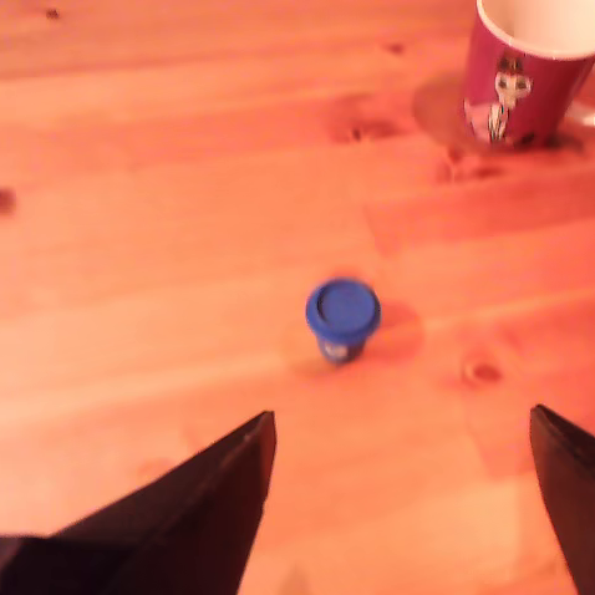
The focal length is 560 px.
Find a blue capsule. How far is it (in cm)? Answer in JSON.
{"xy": [341, 315], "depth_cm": 26.7}
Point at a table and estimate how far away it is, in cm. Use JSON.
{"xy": [164, 222], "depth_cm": 33.4}
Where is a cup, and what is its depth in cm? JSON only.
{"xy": [532, 66], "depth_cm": 32.3}
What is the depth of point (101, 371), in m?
0.285
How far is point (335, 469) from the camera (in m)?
0.273
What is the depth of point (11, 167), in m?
0.342
